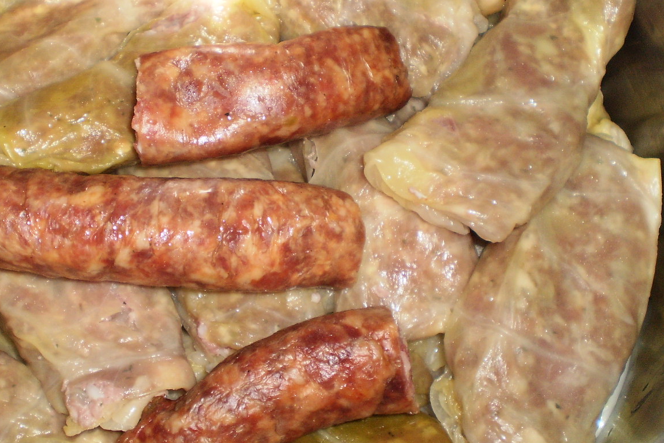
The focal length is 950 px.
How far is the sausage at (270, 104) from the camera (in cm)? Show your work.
Edge pixels: (131, 121), (408, 81)
Real size: about 8.6 cm
Apparent size = sqrt((408 - 131)^2 + (121 - 81)^2) = 280 px
Distance from the camera = focal length * real size / apparent size = 950 * 8.6 / 280 = 29.2 cm
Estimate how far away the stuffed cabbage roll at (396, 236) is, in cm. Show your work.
Edge pixels: (375, 118), (421, 339)
Real size: about 7.1 cm
Apparent size = sqrt((421 - 375)^2 + (339 - 118)^2) = 226 px
Distance from the camera = focal length * real size / apparent size = 950 * 7.1 / 226 = 29.8 cm
